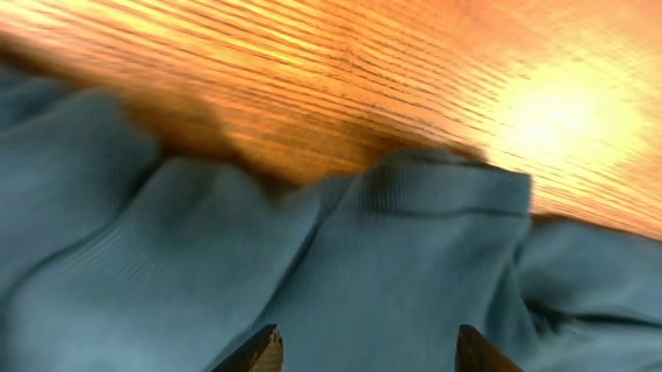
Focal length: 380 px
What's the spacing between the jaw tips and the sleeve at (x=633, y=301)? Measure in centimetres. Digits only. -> 23.6
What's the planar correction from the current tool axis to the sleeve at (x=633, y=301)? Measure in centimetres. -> right 17.5 and down 9.3
